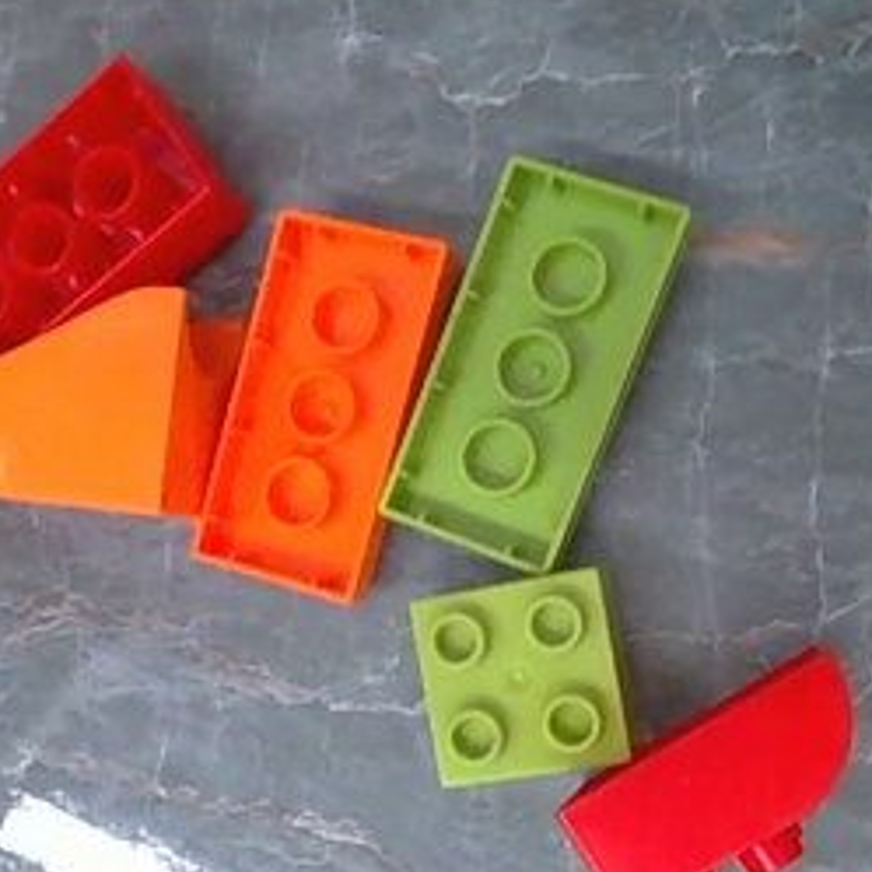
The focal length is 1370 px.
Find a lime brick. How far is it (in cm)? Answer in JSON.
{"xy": [520, 660], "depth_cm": 22.3}
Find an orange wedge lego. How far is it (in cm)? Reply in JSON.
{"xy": [99, 414], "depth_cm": 23.3}
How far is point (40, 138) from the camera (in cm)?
24.5
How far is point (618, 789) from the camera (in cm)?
20.6
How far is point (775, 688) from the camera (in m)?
0.20
